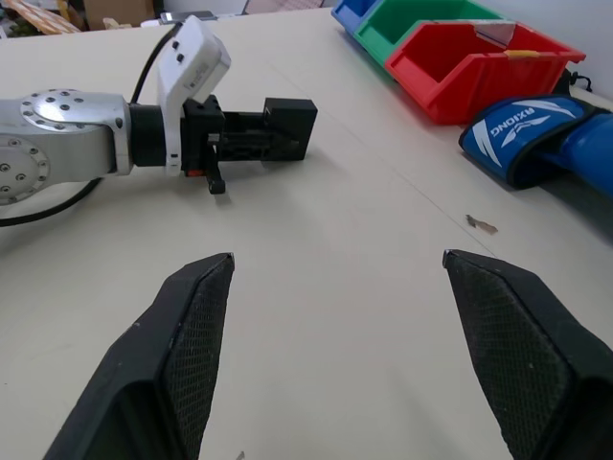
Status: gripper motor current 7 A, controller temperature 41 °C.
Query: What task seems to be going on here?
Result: No clear task is under way, as the gripper is open and holding nothing above a mostly bare table.
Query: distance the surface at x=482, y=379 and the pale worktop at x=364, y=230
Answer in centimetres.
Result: 22.8 cm
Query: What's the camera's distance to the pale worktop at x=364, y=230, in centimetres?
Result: 30.8 cm
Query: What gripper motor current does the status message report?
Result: The status message reports a gripper motor current of 7 A.
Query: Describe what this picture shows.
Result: A pair of dark gripper fingers reaches over a pale table, with a silver and white robot arm on the left and red, green and blue plastic bins and a blue printed sleeve-like item at the back right.
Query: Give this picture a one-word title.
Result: Robotics
